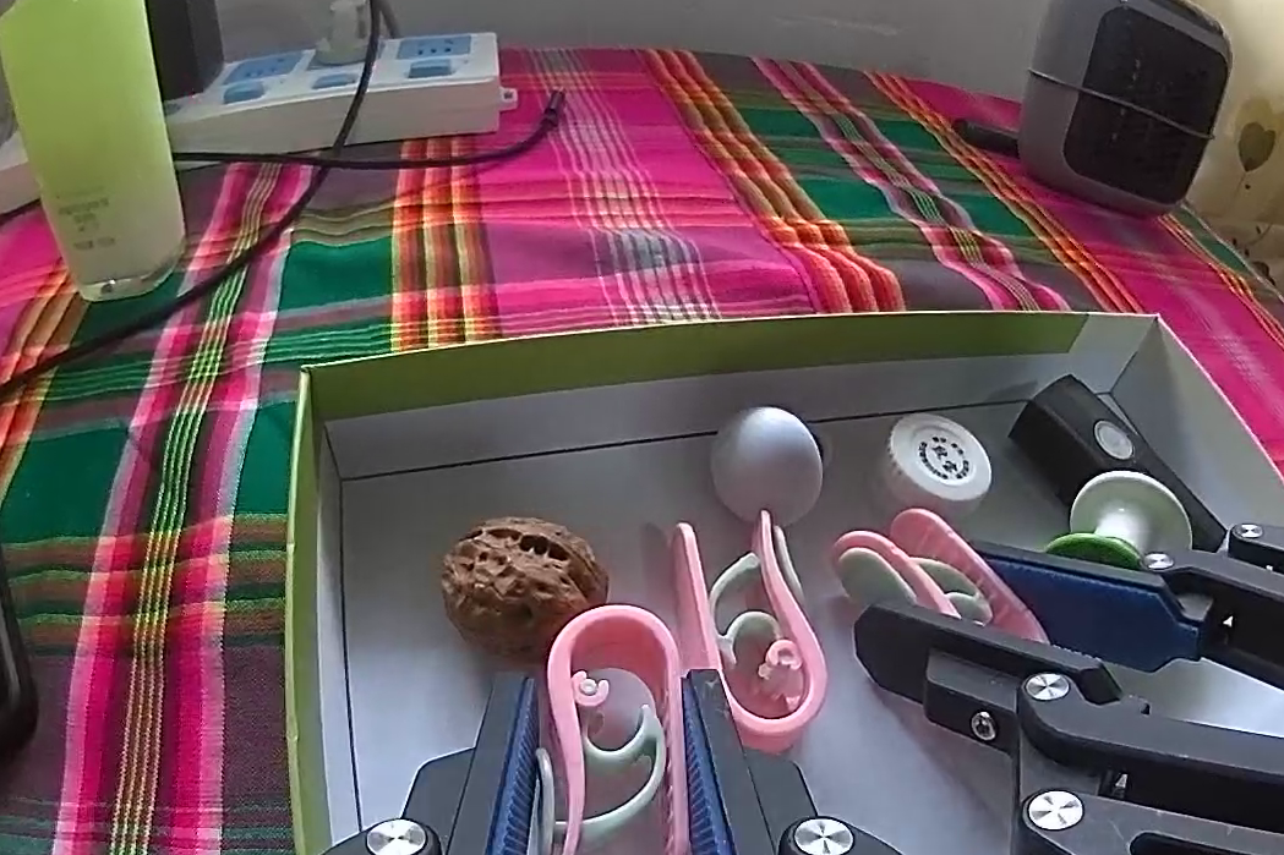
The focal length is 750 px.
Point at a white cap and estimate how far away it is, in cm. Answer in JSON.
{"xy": [939, 460], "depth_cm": 15.8}
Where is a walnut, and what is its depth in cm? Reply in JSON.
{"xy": [525, 584], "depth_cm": 12.5}
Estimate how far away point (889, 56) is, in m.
0.471
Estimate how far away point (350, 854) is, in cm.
7.4
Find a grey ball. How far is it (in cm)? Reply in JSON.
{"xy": [766, 460], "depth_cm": 15.0}
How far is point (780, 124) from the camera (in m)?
0.322
